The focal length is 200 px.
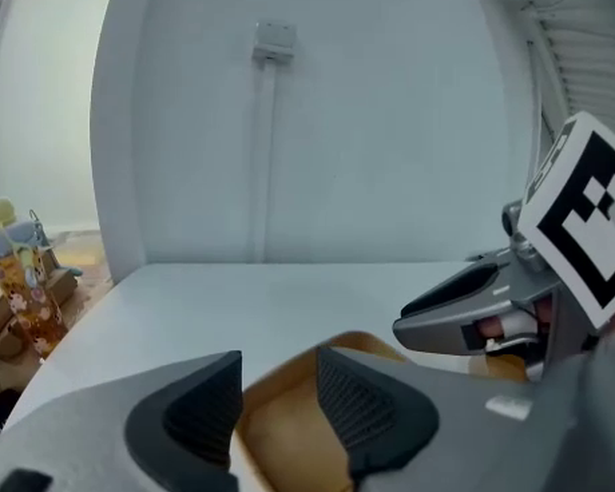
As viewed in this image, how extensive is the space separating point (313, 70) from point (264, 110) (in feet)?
0.49

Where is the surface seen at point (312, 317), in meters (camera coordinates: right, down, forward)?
(0.009, 0.113, 0.310)

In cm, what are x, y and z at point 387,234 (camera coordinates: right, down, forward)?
(22.6, -3.3, 57.2)

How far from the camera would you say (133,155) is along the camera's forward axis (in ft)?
0.93

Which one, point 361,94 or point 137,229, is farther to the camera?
point 361,94

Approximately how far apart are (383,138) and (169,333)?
612 millimetres

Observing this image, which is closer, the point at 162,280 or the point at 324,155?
the point at 162,280

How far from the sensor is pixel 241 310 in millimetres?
295

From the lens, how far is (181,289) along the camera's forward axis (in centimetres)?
31.0

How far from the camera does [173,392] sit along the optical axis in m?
0.05

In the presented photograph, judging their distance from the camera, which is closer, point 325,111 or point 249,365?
point 249,365

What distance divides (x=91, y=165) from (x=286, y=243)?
1.514 ft

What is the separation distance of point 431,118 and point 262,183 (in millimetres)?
543

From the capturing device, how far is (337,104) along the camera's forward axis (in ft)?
1.38

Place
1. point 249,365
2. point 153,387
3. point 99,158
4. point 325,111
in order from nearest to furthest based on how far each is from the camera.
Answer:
point 153,387, point 249,365, point 99,158, point 325,111

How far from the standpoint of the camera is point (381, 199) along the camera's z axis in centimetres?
53.5

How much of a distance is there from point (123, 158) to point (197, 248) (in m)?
0.24

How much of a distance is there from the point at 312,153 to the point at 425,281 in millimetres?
414

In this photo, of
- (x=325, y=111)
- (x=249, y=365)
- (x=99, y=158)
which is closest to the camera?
(x=249, y=365)

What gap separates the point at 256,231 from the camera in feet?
1.49

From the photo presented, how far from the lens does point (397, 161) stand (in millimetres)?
518

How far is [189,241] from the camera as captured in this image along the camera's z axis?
40.0 centimetres

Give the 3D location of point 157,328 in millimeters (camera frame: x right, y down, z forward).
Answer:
(-205, 115, 219)
